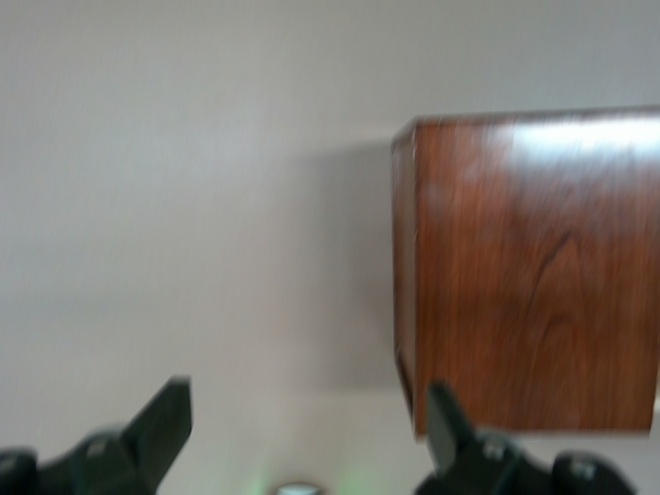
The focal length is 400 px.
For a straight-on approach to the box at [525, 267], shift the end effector 21 cm to the right and 2 cm up.
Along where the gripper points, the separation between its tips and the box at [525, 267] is 25 cm.
